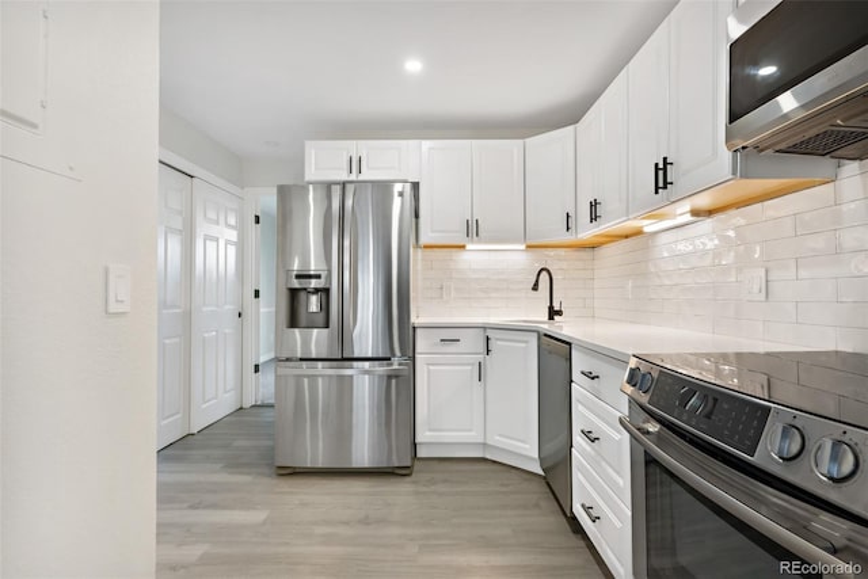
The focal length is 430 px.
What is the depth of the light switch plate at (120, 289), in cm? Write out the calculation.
Edges: (118, 264), (118, 314)
Physical size ≈ 10.6 cm
Size in pixels = 314 − 264 = 50 px
Distance = focal length × physical size / size in pixels = 430 × 10.6 / 50 = 91.2 cm
